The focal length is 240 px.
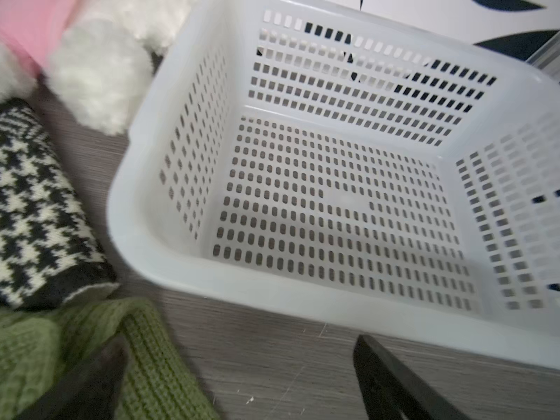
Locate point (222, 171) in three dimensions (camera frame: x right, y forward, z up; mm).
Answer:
(-58, 226, 35)

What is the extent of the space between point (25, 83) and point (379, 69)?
0.342m

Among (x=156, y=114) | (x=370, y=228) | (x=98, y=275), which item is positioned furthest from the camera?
(x=370, y=228)

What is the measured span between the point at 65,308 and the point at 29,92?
198mm

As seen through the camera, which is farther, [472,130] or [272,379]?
[472,130]

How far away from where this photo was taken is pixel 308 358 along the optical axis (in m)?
0.185

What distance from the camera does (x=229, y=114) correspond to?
0.254 metres

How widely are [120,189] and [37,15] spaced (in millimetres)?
224

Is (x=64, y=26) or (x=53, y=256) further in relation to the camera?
(x=64, y=26)

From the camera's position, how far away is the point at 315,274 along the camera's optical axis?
208 millimetres

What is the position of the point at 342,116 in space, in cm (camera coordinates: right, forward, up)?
(7.2, 29.6, 10.5)

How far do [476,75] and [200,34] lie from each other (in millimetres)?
269

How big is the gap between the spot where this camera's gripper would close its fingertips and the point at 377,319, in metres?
0.059

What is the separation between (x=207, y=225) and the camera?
0.196 metres

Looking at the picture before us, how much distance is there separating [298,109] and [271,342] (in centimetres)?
23.3

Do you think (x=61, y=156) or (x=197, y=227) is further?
(x=61, y=156)

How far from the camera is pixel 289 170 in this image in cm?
25.5

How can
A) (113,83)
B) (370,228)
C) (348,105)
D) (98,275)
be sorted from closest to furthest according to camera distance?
1. (98,275)
2. (113,83)
3. (370,228)
4. (348,105)

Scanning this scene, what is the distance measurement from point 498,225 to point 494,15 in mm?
234

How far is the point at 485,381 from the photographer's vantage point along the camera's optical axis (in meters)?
0.217

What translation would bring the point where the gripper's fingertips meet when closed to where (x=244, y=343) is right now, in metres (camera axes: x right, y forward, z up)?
(-0.015, 0.083, -0.044)

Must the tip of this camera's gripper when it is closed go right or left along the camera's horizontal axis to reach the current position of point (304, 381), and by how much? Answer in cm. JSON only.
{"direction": "right", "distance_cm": 3.0}

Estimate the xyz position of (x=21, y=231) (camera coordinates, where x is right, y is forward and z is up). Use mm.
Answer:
(-190, 148, -15)

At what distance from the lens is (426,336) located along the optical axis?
0.385 feet

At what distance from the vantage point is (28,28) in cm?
18.3

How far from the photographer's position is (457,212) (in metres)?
0.289

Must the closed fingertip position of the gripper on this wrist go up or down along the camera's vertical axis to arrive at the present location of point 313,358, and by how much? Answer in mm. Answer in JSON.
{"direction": "down", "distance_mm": 56}
